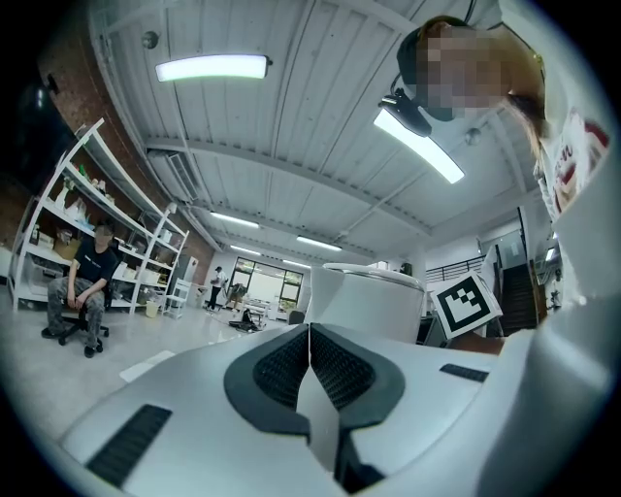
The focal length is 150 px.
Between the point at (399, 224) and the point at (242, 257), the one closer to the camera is the point at (399, 224).
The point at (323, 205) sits 2.86m from the camera.
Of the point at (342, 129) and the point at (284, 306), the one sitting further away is the point at (284, 306).
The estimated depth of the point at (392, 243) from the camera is 3.72m.
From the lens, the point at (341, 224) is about 3.40m away.
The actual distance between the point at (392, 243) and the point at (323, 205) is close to 2.28m.
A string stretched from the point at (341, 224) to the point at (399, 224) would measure 1.32m.
